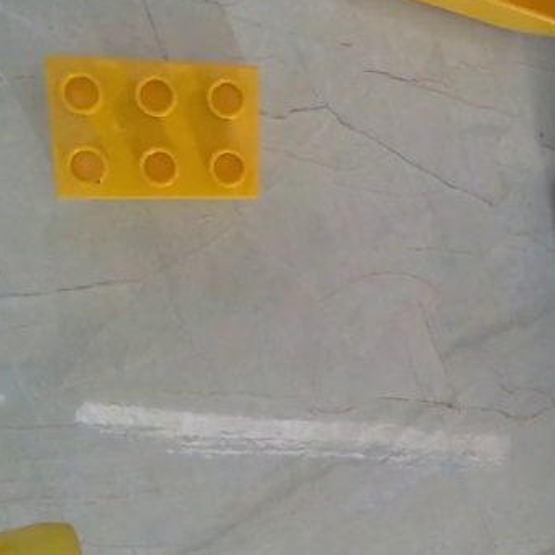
Measured horizontally, which side edge of the photo is a shorter distance from the yellow lego near (142, 128): right or left?
left

Which half of a mirrored copy of this photo contains the yellow lego near (142, 128), left or right?
right

